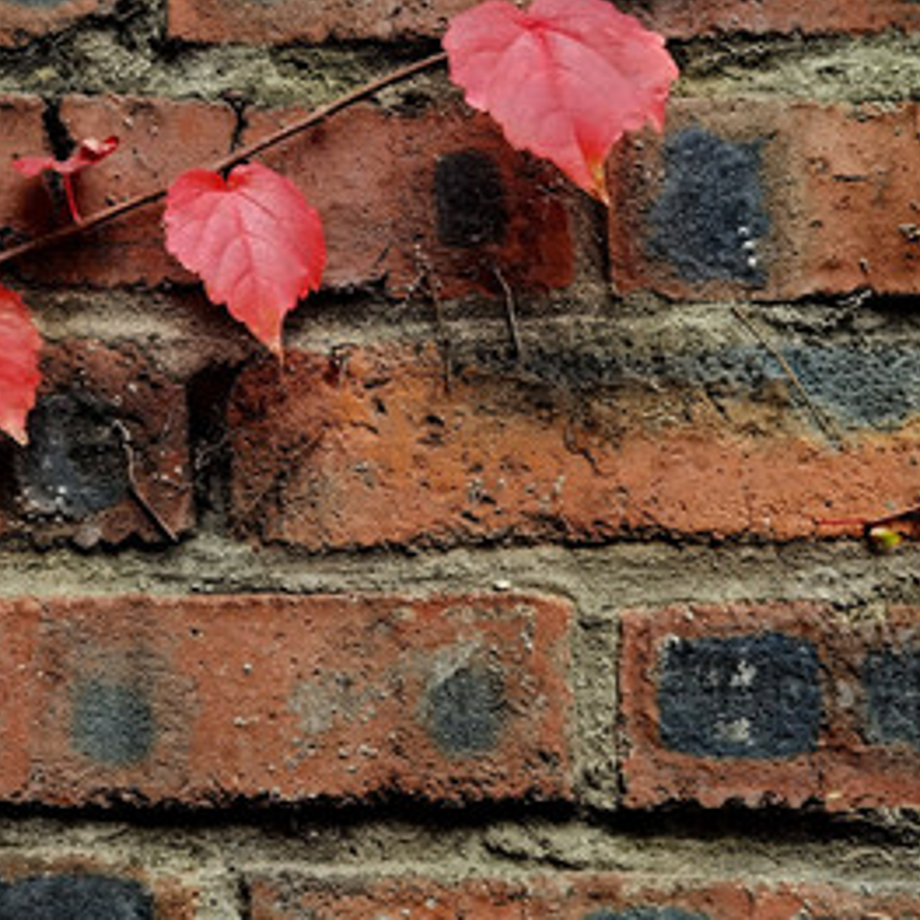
> Guess how far the red brick at 117,701 is from the lens.
510 millimeters.
> Range to the red leaf at 561,78?
493 millimeters.
> What is the distance between the camera and the spot at 120,36?
531 millimeters.
> What's the depth of the spot at 134,68 in this frame?
531 millimeters.
> Give me the range from the camera to the spot at 33,673.
512 millimeters.
